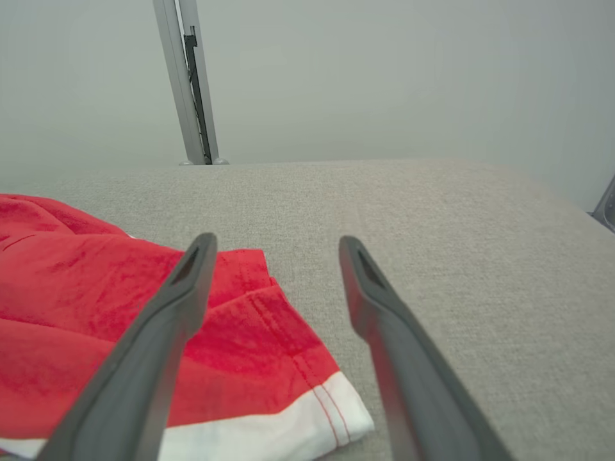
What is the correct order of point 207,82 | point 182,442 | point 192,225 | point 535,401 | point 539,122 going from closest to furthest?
point 182,442
point 535,401
point 192,225
point 207,82
point 539,122

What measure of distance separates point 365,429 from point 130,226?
0.779 feet

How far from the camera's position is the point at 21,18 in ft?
1.60

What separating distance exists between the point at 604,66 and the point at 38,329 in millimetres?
957

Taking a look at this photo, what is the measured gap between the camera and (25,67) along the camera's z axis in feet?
1.74

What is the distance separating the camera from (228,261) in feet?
0.66

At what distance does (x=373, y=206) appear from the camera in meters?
0.30

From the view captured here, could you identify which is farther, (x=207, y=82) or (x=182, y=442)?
(x=207, y=82)

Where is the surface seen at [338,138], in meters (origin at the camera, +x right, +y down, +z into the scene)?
(0.065, -0.199, 0.681)

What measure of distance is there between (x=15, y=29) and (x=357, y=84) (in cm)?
64.3

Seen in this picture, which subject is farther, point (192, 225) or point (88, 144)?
point (88, 144)

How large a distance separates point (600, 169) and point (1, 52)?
4.320 feet

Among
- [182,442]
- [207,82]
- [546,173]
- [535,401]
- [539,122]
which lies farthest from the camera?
[546,173]

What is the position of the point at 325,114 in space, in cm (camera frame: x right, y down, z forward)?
(3.6, -24.1, 65.1)

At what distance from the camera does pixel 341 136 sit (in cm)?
67.8

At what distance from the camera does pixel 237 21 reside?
1.785ft

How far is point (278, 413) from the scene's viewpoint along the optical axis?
0.14 m

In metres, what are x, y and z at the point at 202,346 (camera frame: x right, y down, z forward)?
(-0.056, 0.062, 0.162)

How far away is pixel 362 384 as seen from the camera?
0.16m

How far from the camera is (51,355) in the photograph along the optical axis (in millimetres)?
134

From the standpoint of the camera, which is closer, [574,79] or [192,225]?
[192,225]

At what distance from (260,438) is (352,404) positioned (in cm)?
4.4

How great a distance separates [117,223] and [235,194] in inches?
4.44
